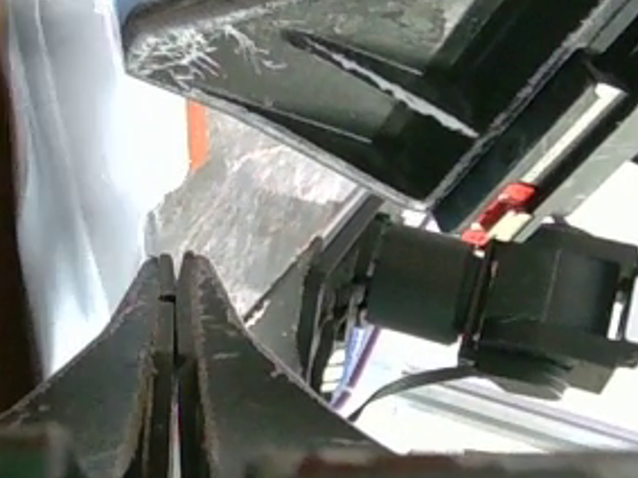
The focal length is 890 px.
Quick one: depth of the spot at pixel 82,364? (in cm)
9.6cm

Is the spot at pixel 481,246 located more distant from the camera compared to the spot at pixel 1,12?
yep

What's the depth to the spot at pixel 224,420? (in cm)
8.1cm

